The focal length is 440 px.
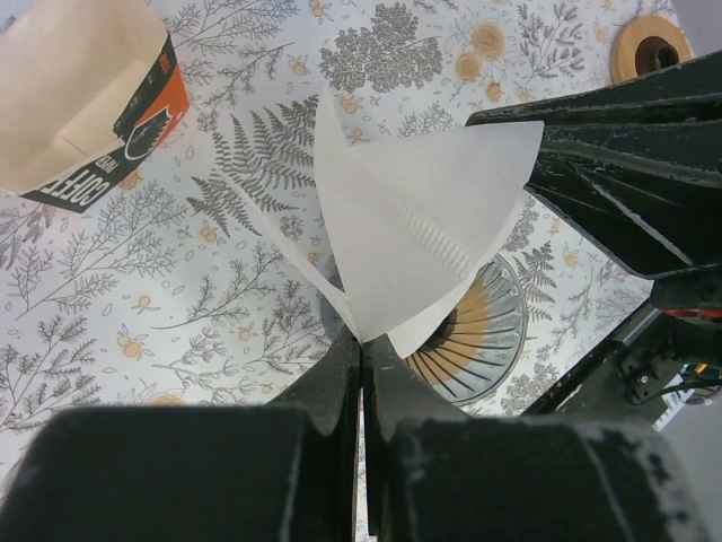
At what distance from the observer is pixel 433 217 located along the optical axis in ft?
0.409

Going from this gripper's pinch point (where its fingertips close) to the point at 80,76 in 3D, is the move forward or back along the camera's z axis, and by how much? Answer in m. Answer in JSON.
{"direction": "forward", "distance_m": 0.134}

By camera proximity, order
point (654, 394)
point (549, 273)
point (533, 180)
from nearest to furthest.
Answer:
point (533, 180)
point (549, 273)
point (654, 394)

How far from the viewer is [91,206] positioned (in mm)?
366

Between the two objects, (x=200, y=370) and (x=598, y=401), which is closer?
(x=200, y=370)

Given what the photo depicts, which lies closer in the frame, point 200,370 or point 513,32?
point 200,370

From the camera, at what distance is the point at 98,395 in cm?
36.8

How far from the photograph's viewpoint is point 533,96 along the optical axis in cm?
49.5

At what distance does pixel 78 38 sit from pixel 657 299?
0.337m

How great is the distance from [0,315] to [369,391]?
39.0cm

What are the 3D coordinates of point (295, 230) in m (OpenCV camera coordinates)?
(-0.068, -0.039, 0.416)

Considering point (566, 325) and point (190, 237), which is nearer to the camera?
point (190, 237)

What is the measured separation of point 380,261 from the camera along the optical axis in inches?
4.91

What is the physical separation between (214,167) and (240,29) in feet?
0.424

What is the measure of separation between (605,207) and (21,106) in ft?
1.042

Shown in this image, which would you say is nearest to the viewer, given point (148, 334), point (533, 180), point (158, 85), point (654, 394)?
point (533, 180)

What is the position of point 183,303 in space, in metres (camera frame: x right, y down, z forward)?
(-0.162, 0.027, 0.388)

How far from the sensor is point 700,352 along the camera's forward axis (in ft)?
1.677

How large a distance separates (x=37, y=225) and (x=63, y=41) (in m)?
0.160

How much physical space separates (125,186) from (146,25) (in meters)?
0.154

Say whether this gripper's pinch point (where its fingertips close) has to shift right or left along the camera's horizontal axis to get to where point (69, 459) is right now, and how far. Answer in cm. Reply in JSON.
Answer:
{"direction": "left", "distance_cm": 1.9}

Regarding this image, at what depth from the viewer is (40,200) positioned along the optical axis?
27.7 cm

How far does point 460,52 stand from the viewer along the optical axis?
1.532 ft

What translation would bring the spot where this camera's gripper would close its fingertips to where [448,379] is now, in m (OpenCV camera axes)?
(0.058, 0.055, 0.158)

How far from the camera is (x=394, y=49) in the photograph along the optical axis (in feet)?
1.459

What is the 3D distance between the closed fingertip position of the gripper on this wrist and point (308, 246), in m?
0.279

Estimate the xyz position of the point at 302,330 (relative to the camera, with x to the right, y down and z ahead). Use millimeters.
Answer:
(-61, 55, 419)
